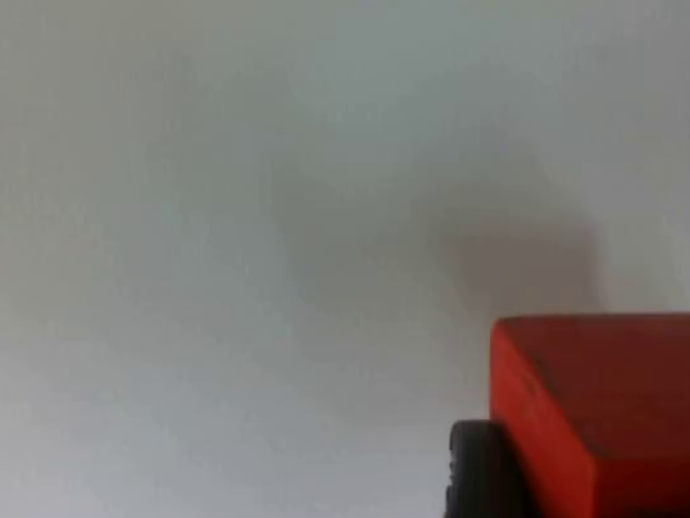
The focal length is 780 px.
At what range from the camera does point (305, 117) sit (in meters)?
0.15

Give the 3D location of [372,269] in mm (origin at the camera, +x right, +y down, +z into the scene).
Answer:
(5, 2, 156)

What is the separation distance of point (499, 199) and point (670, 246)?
0.123 feet

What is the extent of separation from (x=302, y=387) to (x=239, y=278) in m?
0.03

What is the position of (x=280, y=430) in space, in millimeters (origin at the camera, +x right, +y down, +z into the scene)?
(-13, 35, 162)

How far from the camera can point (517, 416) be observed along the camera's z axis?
4.06 inches

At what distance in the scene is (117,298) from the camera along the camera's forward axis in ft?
0.50

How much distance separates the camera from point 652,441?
0.08m

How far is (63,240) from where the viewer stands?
15.0 centimetres

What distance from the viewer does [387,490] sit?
0.17 m

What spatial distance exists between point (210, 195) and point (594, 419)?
8.8 cm

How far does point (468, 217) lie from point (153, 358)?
0.07 meters

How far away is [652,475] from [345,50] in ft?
0.31

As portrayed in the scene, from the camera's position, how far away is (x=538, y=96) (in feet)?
0.50

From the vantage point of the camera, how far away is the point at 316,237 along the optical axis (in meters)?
0.15

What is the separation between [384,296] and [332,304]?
0.41 inches

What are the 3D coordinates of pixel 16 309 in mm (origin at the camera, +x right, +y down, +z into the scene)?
(-62, 10, 152)

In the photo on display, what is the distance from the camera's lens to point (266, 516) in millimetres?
166
